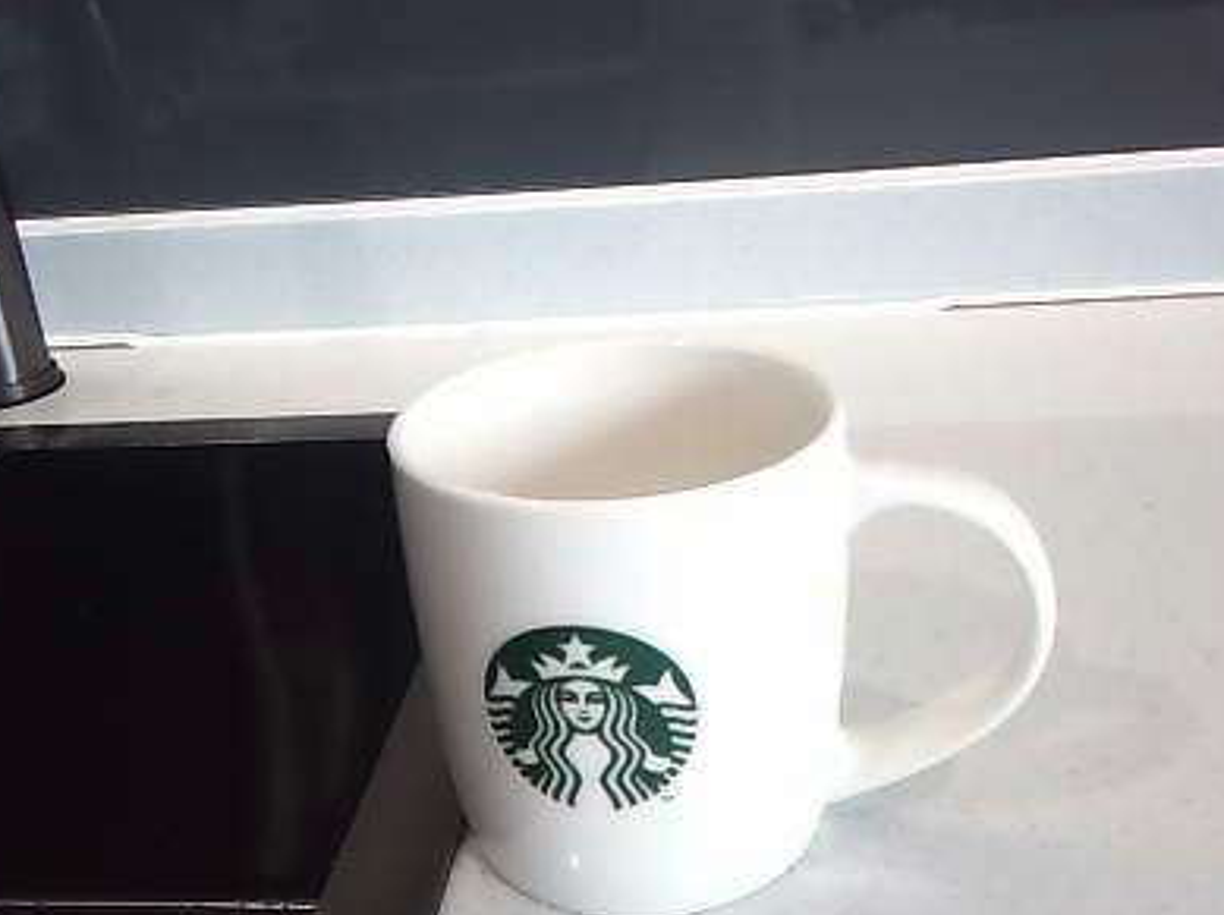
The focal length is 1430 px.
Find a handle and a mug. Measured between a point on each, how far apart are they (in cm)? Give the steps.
Handle: at (904, 746), depth ≈ 29.7 cm
Mug: at (630, 514), depth ≈ 22.9 cm
Difference across the image ≈ 7.7 cm
Depth difference = 29.7 − 22.9 = 6.8 cm
Straight-line distance = √(difference across the image² + depth difference²) = √(7.7² + 6.8²) = 10.3 cm
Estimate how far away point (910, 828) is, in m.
0.284
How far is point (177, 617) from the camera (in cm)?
43.3
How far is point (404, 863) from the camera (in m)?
0.284
